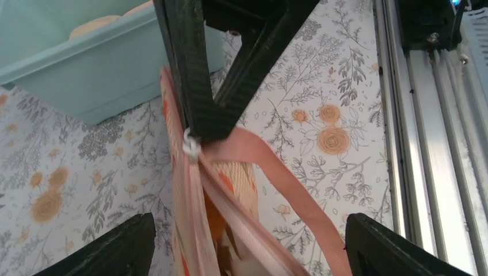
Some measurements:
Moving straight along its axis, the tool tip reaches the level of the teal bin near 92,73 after 24 centimeters.
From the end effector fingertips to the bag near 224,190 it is 2 centimeters.
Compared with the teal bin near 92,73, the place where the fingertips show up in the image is lower.
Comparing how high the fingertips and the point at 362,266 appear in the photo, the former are higher.
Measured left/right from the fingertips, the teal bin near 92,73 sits 19 centimeters to the left.
